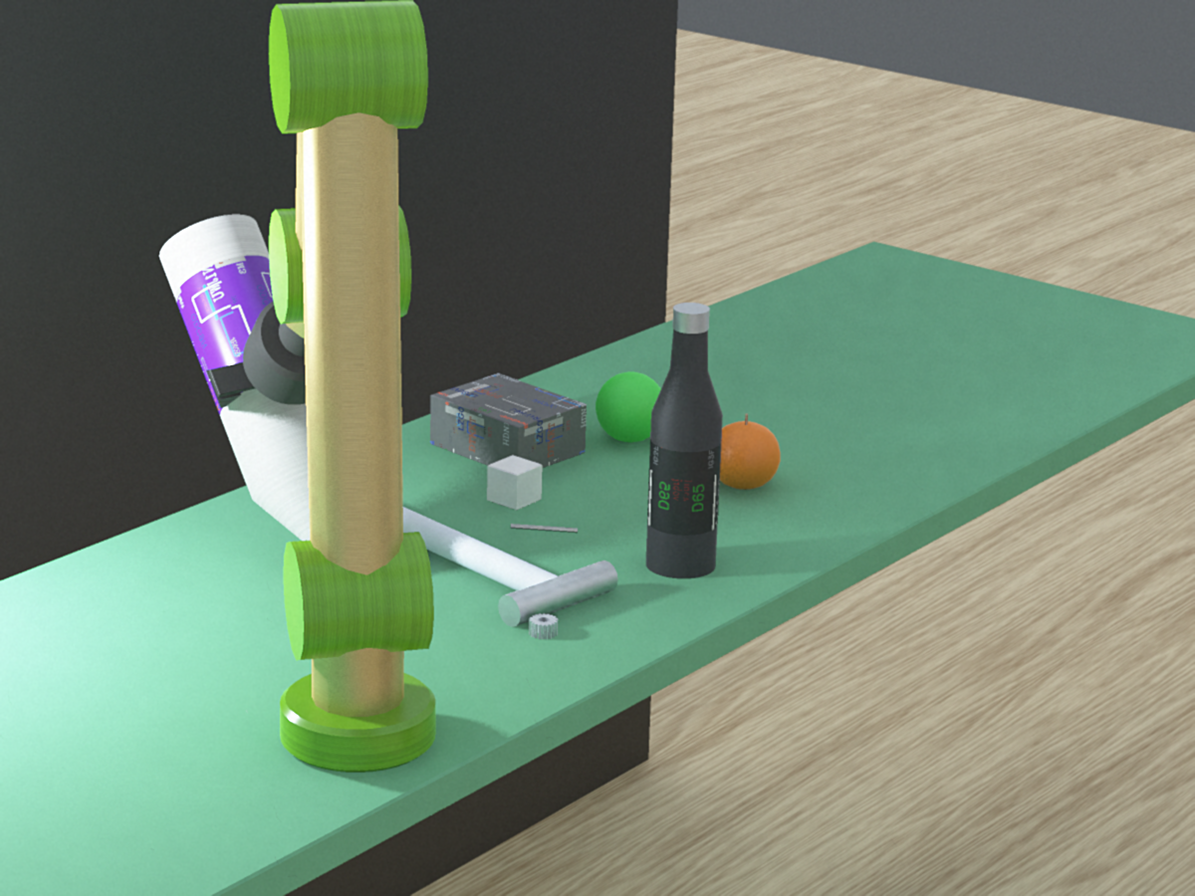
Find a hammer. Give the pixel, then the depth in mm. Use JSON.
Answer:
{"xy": [515, 572], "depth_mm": 2403}

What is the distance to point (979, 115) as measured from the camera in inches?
280.29

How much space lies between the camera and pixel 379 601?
207.5 cm

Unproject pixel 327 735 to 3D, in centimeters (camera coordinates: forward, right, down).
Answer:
(209.5, -19.5, 20.8)

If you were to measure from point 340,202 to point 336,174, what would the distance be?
20 mm

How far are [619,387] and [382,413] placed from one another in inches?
27.16

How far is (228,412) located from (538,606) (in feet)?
1.030

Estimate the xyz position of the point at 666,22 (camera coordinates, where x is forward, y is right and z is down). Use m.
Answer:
(3.479, 0.083, -0.511)

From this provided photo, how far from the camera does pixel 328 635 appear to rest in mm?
2073

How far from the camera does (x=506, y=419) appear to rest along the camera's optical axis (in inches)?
104.59

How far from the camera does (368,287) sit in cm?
202.1

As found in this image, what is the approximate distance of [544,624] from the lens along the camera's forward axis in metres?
2.327

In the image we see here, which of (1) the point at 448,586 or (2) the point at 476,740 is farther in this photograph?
(1) the point at 448,586

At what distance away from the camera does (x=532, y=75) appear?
3.298 m

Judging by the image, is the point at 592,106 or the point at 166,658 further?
the point at 592,106

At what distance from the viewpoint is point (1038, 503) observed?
474.6cm

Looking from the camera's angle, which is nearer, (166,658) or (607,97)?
(166,658)

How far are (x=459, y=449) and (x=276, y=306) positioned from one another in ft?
1.576

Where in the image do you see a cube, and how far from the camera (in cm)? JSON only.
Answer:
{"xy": [514, 482], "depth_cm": 257.5}
